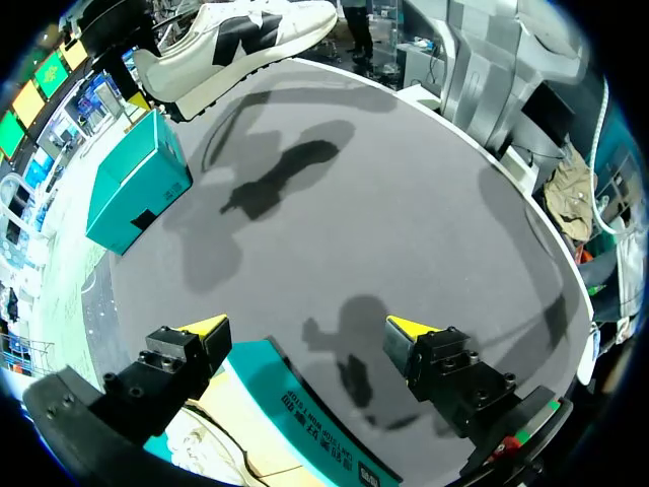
lens-to-spot at pixel <327, 335> distance	11.5 inches.
distant one of the spot at pixel <198, 404>, the spot at pixel <438, 335>	The spot at pixel <198, 404>.
the spot at pixel <239, 140> vs the spot at pixel <182, 214> farther	The spot at pixel <239, 140>.
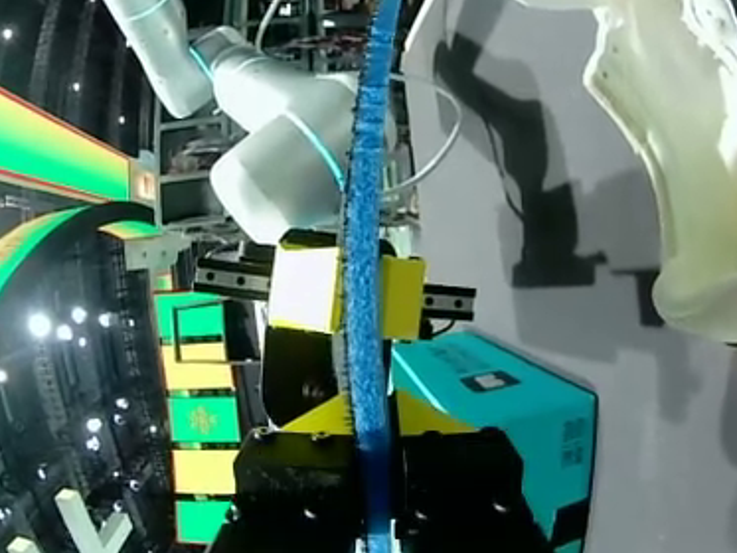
lens-to-spot at pixel <200, 149> distance	84.7 inches.
distant one of the spot at pixel <194, 26>, the spot at pixel <453, 194>	The spot at pixel <194, 26>.
the spot at pixel <188, 403> vs the spot at pixel <651, 36> farther	The spot at pixel <188, 403>.
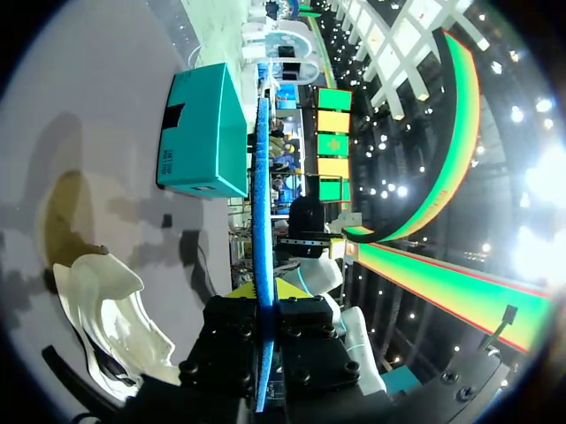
lens-to-spot at pixel <363, 155> distance	234.9 inches.
distant one of the spot at pixel <246, 161>, the spot at pixel <229, 92>	The spot at pixel <246, 161>.
the spot at pixel <375, 115> vs the spot at pixel <128, 149> farther	The spot at pixel <375, 115>.
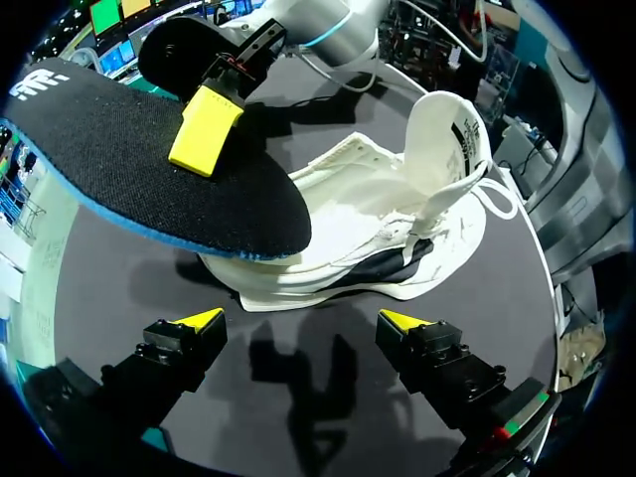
lens-to-spot at pixel <463, 261> distance	6.8 inches.
distant one of the spot at pixel <169, 114>, the spot at pixel <288, 406>	The spot at pixel <288, 406>.
the spot at pixel <210, 151> vs the spot at pixel <301, 137> farther	The spot at pixel <301, 137>.
